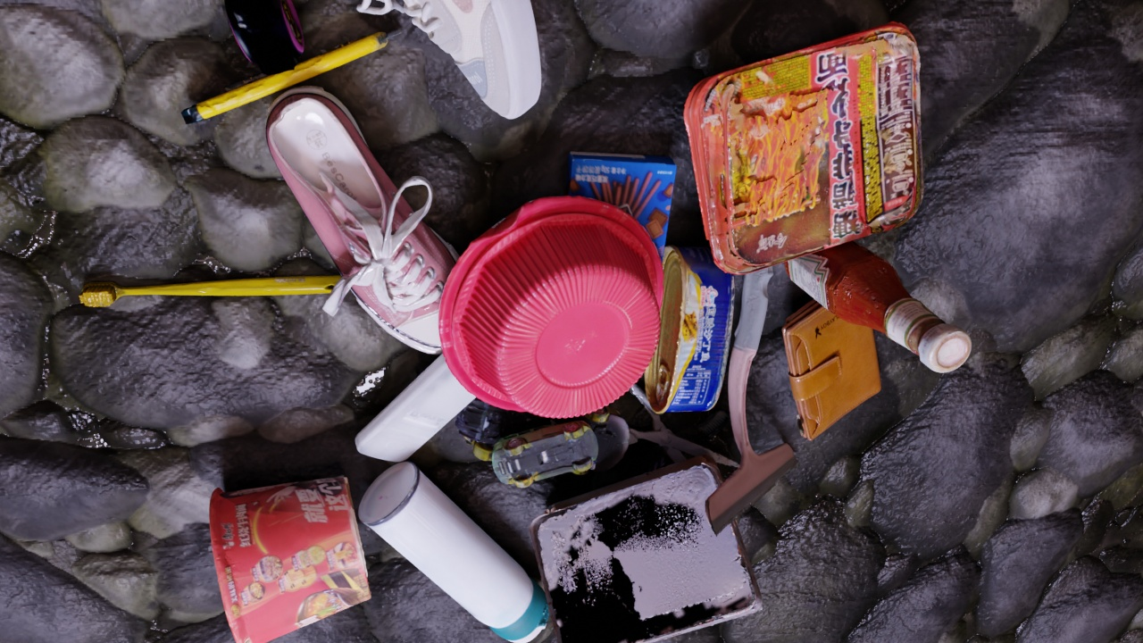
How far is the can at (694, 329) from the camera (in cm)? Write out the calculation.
Endpoints: (705, 248), (678, 412)
Physical size ≈ 14.3 cm
Apparent size = √((705 − 678)² + (412 − 248)²) = 166 px
Focal length ≈ 820 px
Distance = focal length × physical size ÷ apparent size = 820 × 14.3 ÷ 166 = 70.6 cm
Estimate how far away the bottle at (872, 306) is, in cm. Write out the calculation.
Endpoints: (794, 258), (966, 360)
Physical size ≈ 15.9 cm
Apparent size = √((966 − 794)² + (360 − 258)²) = 200 px
Distance = focal length × physical size ÷ apparent size = 820 × 15.9 ÷ 200 = 65.2 cm
